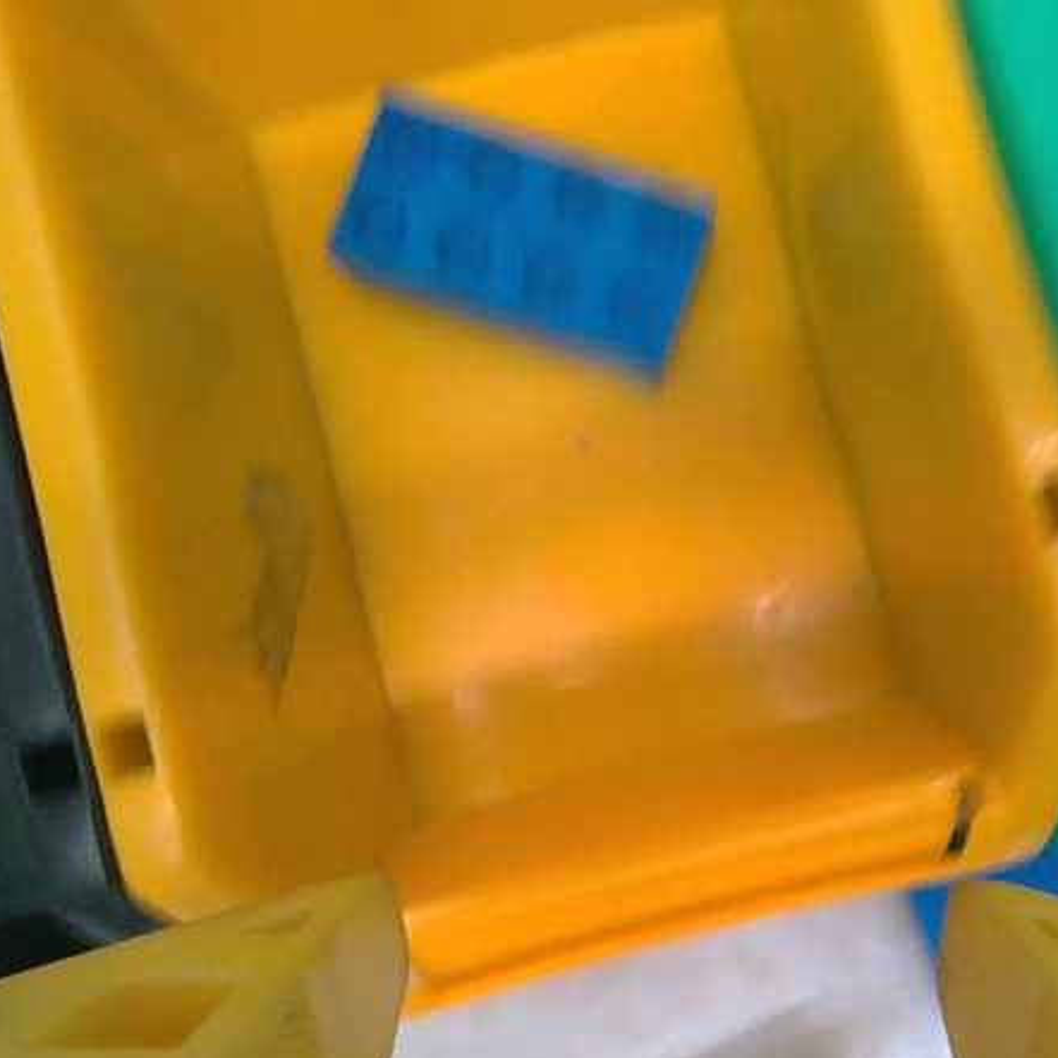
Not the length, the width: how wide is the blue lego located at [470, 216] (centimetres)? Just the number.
3.1

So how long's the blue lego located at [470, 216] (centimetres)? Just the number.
6.3

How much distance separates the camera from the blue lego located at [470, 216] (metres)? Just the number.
0.167

